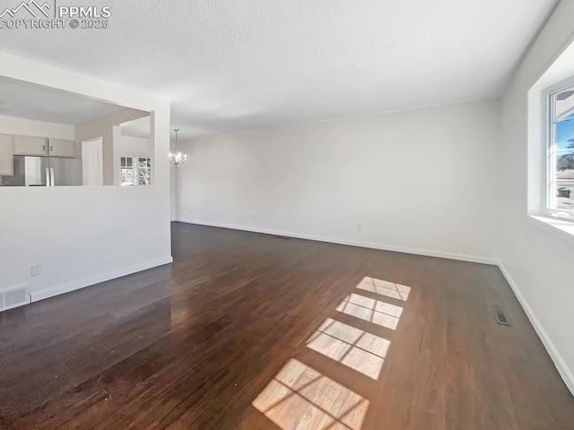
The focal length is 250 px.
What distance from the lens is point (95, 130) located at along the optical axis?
5.05 metres

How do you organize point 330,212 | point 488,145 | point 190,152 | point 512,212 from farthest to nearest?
point 190,152 → point 330,212 → point 488,145 → point 512,212

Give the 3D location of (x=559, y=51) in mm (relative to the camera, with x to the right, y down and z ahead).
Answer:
(1984, -1184, 1831)

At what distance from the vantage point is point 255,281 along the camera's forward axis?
339 cm

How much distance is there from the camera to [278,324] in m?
2.33

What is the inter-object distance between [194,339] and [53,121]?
5.77m

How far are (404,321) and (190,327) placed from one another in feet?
6.46

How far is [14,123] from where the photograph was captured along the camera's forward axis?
4.85 metres

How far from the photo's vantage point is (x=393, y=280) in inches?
135

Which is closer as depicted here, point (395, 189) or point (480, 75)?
point (480, 75)

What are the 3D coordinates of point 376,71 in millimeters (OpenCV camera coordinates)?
(1059, -1694, 2991)

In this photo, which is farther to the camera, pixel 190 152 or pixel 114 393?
pixel 190 152

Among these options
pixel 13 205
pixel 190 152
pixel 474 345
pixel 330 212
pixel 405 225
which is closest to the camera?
pixel 474 345

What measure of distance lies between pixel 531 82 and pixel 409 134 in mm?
2170

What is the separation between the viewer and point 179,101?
4.14 m

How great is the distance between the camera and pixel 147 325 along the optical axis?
2.30m

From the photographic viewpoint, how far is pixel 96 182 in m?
5.76

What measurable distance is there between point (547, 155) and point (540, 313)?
58.4 inches

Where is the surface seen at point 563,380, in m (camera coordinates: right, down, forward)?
(1.78, 1.07, 1.61)

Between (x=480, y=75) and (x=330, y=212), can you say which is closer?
(x=480, y=75)

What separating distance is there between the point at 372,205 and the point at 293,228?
6.48 ft

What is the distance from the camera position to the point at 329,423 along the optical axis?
1.34m

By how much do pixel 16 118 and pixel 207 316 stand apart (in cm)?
570
